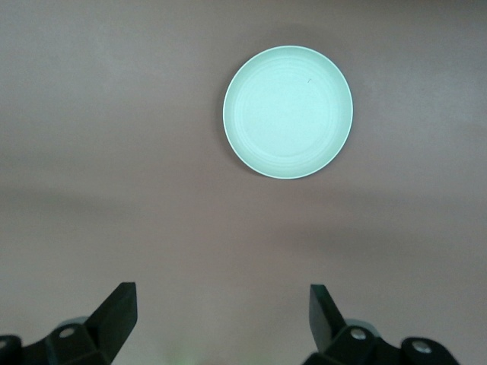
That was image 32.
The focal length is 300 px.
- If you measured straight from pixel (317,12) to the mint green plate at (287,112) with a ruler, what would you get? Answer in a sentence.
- In the real scene, pixel (317,12) and the mint green plate at (287,112) are separated by 6.8 inches, point to point.
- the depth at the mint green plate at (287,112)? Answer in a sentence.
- Along the camera's viewing axis, the mint green plate at (287,112) is 20.7 inches out.
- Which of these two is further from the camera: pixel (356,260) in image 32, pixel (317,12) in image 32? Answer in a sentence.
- From the camera's viewpoint, the farther of pixel (356,260) in image 32 and pixel (317,12) in image 32 is pixel (356,260) in image 32.
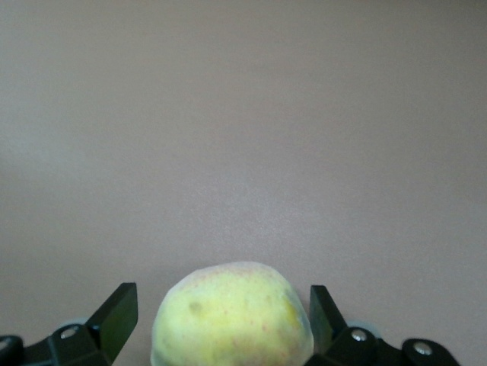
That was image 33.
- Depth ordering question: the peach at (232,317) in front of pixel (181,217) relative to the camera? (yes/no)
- Yes
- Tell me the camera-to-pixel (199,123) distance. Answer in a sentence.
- Pixel (199,123) lies at roughly 9.8 inches from the camera.
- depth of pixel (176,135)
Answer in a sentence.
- Pixel (176,135) has a depth from the camera of 9.7 inches.
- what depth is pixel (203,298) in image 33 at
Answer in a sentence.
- Pixel (203,298) in image 33 has a depth from the camera of 5.8 inches.
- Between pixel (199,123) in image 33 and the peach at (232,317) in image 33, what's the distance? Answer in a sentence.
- The real-world distance between pixel (199,123) in image 33 and the peach at (232,317) in image 33 is approximately 6.3 inches.
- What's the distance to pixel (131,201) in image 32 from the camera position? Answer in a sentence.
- The estimated depth of pixel (131,201) in image 32 from the camera is 22.3 inches.
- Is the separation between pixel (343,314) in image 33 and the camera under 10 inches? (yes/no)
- Yes
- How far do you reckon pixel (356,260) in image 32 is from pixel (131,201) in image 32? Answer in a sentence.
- The Euclidean distance from pixel (356,260) in image 32 to pixel (131,201) in image 32 measures 18.0 inches.
